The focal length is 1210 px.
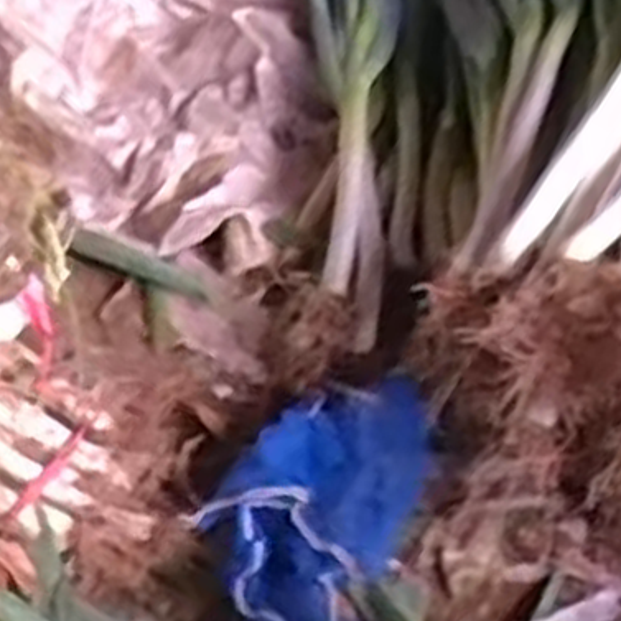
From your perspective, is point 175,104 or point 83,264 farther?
point 175,104

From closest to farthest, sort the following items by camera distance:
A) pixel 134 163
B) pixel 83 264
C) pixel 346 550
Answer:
pixel 346 550, pixel 83 264, pixel 134 163

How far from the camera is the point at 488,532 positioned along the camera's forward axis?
37.53 inches

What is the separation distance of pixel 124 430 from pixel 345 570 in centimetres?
23.5

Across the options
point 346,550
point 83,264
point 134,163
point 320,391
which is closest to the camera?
point 346,550

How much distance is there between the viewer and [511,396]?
37.53 inches

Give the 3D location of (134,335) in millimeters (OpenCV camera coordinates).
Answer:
(-165, 23, 1133)

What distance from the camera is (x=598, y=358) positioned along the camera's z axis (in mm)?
920

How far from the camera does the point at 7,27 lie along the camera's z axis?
138.0cm

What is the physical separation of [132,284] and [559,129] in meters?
0.435

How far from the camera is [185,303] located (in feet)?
3.846

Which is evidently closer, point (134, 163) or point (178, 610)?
point (178, 610)

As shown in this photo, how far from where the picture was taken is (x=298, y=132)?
138.2 centimetres

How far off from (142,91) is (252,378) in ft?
1.569

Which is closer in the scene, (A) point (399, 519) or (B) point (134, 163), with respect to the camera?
(A) point (399, 519)

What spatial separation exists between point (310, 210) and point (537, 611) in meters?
0.490

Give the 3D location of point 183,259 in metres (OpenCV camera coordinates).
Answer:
(-0.125, -0.050, 1.198)

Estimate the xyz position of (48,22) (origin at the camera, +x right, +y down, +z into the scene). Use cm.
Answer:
(-30.2, -33.0, 141.4)

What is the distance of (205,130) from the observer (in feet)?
4.457

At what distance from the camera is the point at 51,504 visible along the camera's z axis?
888 mm

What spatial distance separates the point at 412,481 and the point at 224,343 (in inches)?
9.60

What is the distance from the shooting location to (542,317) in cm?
94.2

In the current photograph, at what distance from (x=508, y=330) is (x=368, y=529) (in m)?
0.187
